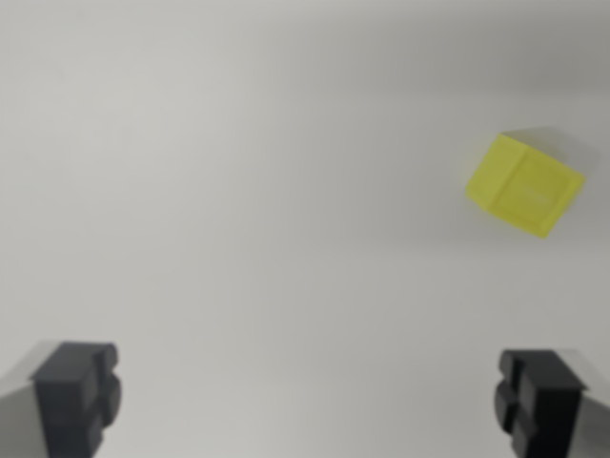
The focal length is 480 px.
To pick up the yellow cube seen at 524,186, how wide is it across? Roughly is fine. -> About 3 inches across.
